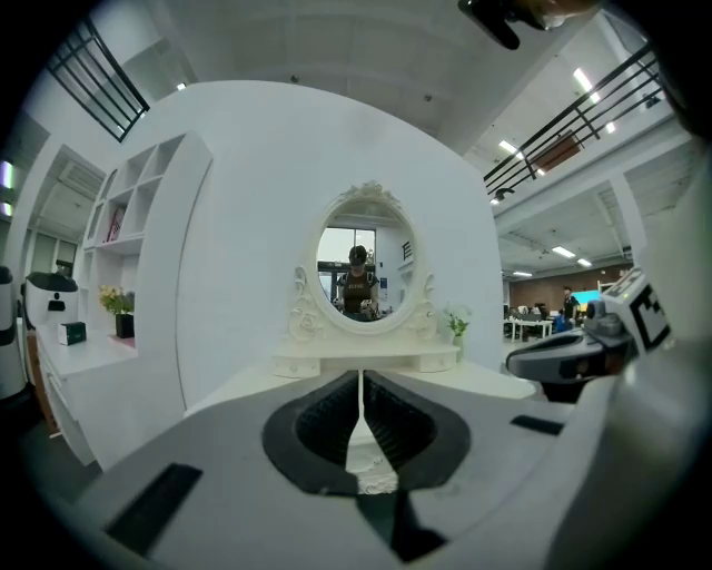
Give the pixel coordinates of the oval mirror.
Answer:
[364, 268]

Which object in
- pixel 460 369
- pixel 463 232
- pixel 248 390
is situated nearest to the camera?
pixel 248 390

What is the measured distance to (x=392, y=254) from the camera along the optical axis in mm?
801

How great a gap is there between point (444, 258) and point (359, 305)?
1.644 feet

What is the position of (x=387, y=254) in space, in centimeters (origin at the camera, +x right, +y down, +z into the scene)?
(14.8, -15.2, 80.0)

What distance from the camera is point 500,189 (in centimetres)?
249.4

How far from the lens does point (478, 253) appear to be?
0.862 meters

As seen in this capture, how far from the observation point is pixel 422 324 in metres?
0.719

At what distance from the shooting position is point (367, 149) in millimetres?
825

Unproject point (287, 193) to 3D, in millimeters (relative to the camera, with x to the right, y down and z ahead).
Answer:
(-348, -461, 737)

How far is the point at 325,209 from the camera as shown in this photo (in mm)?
715

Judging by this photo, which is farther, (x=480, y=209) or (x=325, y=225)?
(x=480, y=209)

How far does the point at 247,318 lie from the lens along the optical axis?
0.656 m

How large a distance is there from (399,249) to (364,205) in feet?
0.924

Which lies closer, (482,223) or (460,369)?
(460,369)

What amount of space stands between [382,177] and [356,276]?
0.564 metres

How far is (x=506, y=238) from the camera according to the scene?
9.342ft

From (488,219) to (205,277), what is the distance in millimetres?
1712
